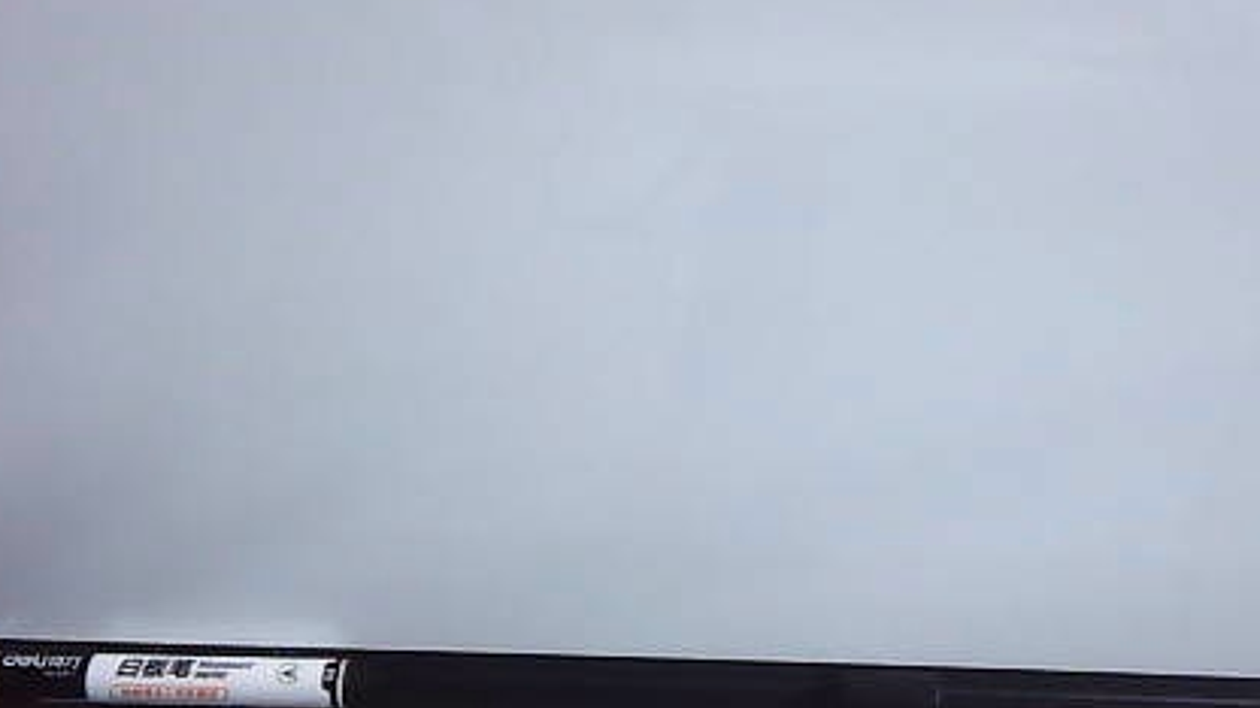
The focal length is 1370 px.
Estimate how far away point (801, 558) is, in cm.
43.4
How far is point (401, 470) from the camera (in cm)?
41.3
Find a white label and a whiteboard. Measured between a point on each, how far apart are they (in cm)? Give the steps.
White label: pixel (261, 682), depth ~ 43.0 cm
Whiteboard: pixel (895, 192), depth ~ 37.0 cm
Difference across the image ~ 23.8 cm
Depth difference = 43.0 - 37.0 = 6.0 cm
Straight-line distance = sqrt(difference across the image**2 + depth difference**2) = sqrt(23.8**2 + 6.0**2) = 24.5 cm
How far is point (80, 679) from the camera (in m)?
0.429
